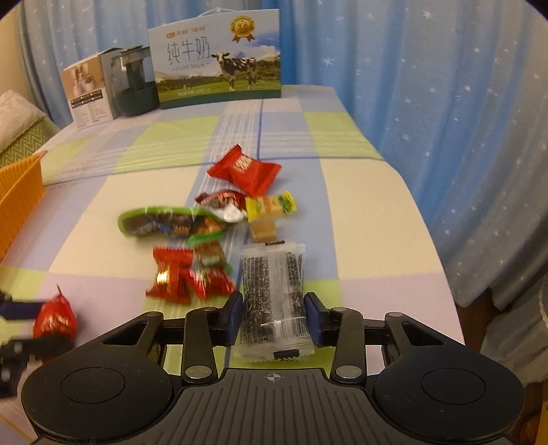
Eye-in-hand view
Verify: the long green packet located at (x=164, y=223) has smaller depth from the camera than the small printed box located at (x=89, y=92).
yep

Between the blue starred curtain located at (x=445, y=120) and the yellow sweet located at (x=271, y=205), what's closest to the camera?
yellow sweet

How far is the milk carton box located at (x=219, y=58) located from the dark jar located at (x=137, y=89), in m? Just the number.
0.204

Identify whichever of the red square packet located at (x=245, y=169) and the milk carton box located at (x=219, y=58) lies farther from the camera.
milk carton box

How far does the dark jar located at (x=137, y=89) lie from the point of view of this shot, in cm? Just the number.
45.4

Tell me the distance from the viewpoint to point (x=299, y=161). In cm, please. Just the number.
30.4

